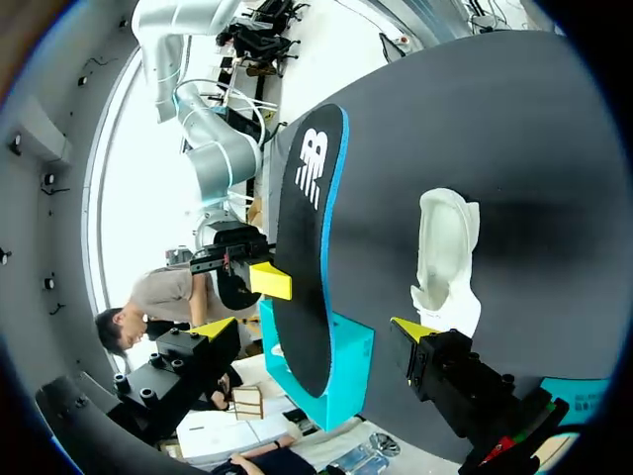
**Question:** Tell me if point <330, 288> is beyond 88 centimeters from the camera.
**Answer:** Nope.

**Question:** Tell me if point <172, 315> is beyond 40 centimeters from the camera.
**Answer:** Yep.

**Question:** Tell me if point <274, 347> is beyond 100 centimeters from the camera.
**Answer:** Nope.

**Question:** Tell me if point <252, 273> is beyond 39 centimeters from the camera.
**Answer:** Nope.

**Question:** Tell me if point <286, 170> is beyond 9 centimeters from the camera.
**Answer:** Yep.

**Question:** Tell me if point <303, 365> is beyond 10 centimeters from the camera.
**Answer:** Yep.

